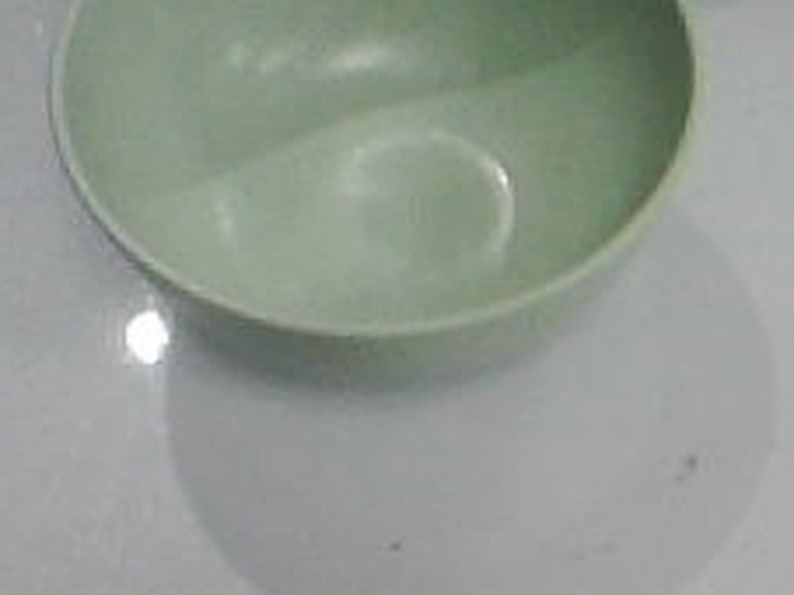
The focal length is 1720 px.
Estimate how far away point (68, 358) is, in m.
0.39
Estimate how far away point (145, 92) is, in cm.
40.2
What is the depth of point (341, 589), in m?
0.37
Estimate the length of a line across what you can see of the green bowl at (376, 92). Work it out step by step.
Actual size ~ 13.4 cm
Edge pixels: (72, 23), (676, 158)
Apparent size = sqrt((676 - 72)**2 + (158 - 23)**2) = 619 px
